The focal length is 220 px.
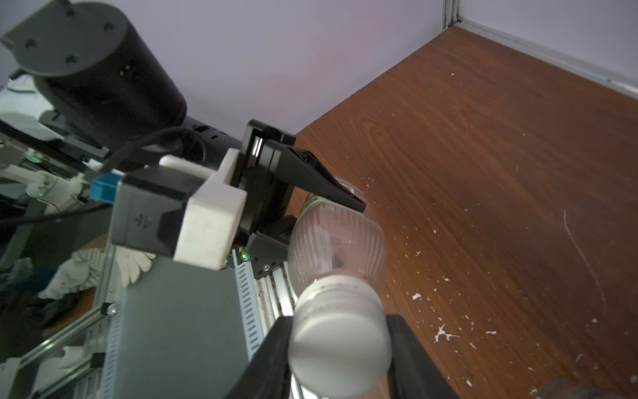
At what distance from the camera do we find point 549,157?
40.9 cm

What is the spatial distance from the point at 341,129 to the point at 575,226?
502 millimetres

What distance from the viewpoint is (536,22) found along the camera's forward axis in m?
0.48

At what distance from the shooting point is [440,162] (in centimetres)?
47.6

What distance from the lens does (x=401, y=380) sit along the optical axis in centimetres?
7.6

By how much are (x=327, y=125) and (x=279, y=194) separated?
0.51 metres

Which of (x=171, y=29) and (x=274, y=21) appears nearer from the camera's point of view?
(x=171, y=29)

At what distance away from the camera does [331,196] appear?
158 mm

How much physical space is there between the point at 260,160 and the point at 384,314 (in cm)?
12.3

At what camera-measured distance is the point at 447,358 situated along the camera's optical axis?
1.066ft

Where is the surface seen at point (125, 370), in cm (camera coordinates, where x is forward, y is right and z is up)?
(49.3, -45.3, -34.9)

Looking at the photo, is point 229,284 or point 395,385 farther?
point 229,284

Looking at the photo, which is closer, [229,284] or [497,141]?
[497,141]

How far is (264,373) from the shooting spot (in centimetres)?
6.3

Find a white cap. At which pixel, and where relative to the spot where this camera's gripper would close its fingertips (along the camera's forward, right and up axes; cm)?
(339, 344), offset (-1.5, 0.3, 0.2)

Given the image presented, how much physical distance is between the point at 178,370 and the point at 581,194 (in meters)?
0.80

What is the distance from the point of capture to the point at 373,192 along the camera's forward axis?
0.50m

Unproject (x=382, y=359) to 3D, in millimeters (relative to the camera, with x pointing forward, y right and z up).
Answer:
(80, 19, -53)
